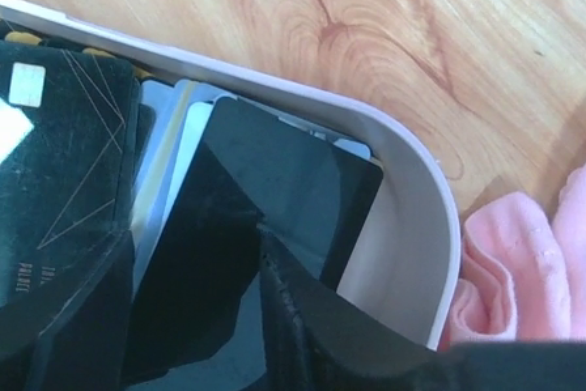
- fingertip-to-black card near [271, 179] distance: 2.7 centimetres.
